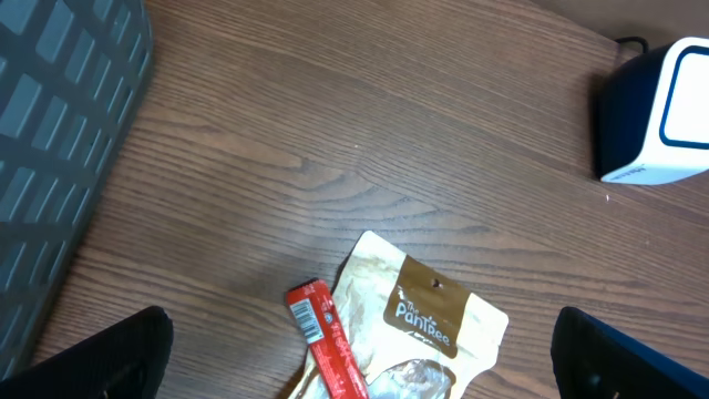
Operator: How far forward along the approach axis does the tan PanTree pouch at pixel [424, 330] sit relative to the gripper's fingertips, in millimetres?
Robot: 142 millimetres or so.
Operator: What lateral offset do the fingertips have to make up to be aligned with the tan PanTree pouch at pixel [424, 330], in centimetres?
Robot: From here, 5.5 centimetres right.
